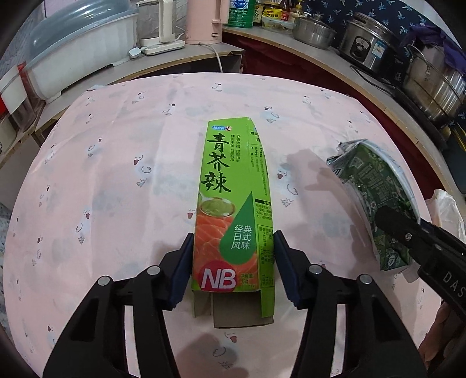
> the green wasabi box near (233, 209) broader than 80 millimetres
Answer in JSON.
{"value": false}
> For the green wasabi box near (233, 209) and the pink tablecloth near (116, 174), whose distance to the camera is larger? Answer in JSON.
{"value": "pink tablecloth"}
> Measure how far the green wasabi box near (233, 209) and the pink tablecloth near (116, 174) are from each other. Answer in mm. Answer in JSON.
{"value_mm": 127}
